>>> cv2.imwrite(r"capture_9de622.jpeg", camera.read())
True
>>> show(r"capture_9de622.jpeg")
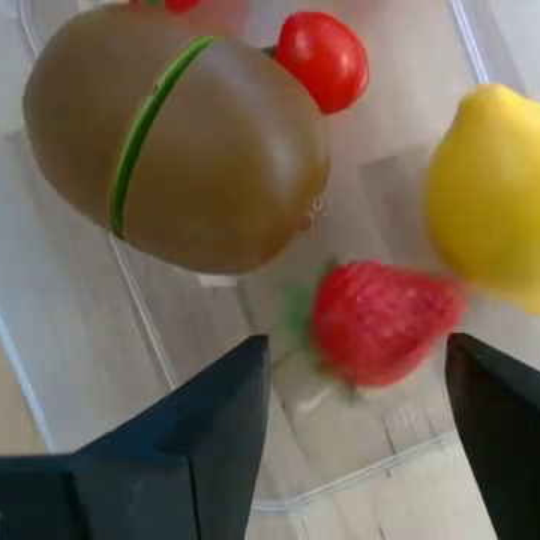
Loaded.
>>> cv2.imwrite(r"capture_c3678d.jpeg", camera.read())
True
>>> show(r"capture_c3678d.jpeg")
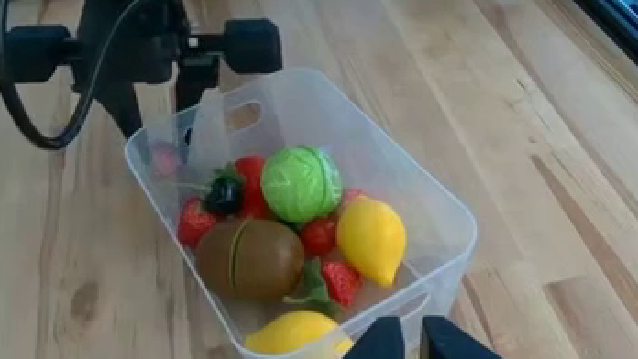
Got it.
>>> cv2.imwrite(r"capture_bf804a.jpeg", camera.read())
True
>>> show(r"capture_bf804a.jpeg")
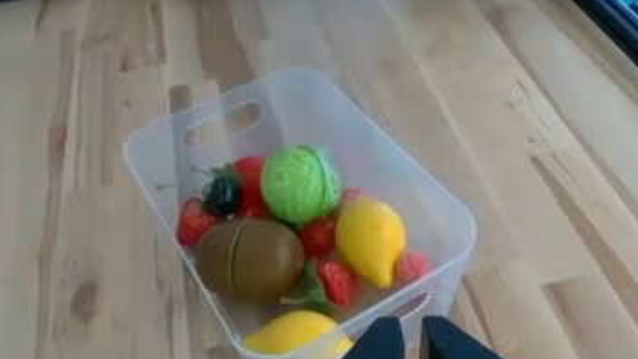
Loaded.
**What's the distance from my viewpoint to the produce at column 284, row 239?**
35.9 cm

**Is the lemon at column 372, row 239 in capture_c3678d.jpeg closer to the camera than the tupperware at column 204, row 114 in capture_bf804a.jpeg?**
yes

